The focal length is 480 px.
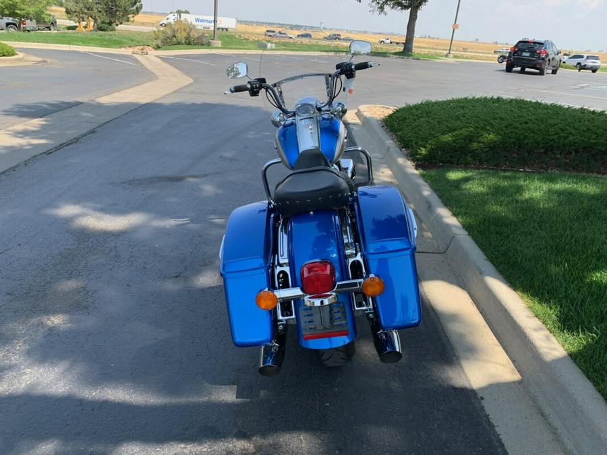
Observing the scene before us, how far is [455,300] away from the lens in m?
3.78

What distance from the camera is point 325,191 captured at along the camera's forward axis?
264cm

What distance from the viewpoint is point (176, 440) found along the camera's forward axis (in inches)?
99.6

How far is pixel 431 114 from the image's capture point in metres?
8.03

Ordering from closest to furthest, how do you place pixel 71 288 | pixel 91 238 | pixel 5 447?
1. pixel 5 447
2. pixel 71 288
3. pixel 91 238

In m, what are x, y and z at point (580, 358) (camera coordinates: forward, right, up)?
(2.71, 1.57, -0.75)

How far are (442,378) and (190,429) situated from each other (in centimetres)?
155

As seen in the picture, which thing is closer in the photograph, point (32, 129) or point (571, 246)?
point (571, 246)

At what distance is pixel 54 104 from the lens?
11109 mm

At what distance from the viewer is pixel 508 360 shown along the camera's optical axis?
3104mm

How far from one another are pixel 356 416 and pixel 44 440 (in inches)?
65.9

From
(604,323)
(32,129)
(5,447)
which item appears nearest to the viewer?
(5,447)

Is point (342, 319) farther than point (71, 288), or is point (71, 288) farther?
point (71, 288)

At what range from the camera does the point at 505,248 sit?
405 centimetres

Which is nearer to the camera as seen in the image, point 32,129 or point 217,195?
point 217,195

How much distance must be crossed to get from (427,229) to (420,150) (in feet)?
6.89

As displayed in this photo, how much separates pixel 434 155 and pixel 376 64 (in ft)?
7.56

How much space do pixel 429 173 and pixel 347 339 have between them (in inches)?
162

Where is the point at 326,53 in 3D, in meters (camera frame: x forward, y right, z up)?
(32.12, 1.52, 11.70)

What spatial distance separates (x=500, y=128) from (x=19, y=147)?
7412 millimetres

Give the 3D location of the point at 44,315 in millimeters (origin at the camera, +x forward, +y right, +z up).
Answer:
(3594, -1951, -660)

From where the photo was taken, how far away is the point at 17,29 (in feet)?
126

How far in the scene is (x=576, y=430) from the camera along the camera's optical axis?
7.93ft
